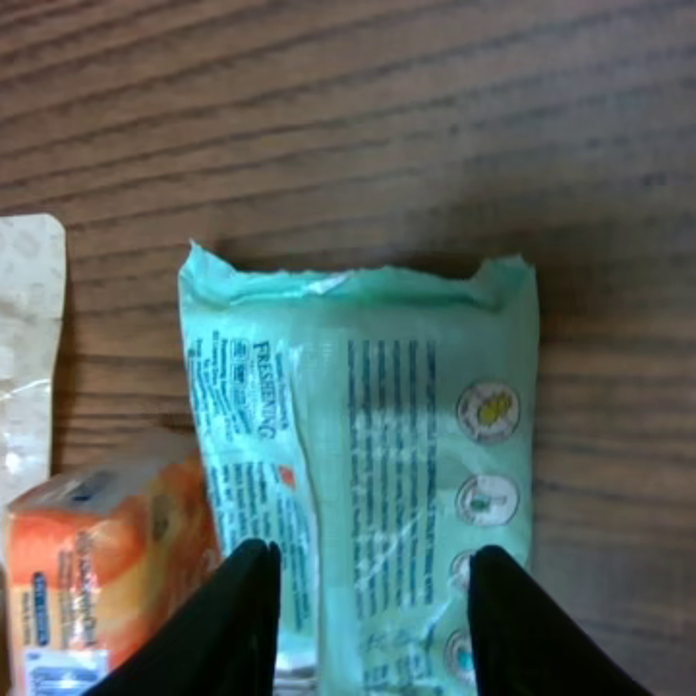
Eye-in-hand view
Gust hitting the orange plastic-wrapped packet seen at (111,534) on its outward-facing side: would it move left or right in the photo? right
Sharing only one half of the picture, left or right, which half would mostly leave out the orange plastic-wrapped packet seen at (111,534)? right
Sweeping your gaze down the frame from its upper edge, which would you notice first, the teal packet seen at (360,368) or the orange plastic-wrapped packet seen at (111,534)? the teal packet
